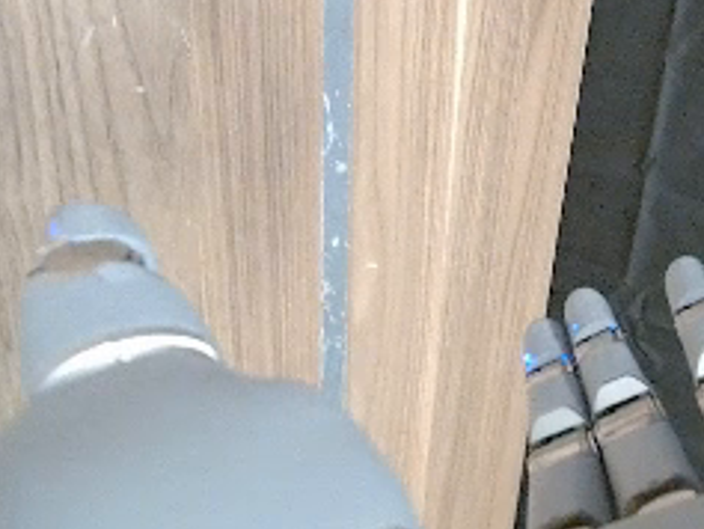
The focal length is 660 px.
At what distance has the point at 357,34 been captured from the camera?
1.175 feet

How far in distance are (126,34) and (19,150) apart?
52 millimetres

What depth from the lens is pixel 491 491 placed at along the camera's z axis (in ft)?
2.023

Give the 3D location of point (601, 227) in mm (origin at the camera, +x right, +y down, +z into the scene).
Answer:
(213, -32, 548)

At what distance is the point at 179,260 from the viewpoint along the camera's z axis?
32.1cm

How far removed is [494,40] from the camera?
439 mm

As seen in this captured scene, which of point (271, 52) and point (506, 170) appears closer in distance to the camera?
point (271, 52)

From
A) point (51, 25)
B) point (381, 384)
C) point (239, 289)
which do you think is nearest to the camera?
point (51, 25)

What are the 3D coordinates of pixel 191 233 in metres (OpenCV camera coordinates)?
(-0.062, -0.011, 0.322)

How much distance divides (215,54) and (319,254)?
106 millimetres

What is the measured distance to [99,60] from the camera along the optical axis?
0.916 feet

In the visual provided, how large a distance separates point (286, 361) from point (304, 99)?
4.90 inches

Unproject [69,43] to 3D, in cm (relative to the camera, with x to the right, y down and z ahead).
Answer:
(-8.6, -6.6, 27.1)

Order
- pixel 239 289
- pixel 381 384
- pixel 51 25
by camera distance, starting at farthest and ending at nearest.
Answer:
pixel 381 384
pixel 239 289
pixel 51 25

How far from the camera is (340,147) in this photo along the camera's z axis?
368 mm

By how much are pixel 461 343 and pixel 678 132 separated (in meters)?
0.230

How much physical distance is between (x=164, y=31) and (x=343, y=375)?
7.74 inches

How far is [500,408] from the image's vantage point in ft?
1.912

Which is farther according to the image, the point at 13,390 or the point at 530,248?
the point at 530,248

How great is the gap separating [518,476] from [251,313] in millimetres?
412

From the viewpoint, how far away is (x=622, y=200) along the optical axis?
528 millimetres

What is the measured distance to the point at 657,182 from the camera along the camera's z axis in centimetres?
50.3

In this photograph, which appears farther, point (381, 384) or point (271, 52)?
point (381, 384)
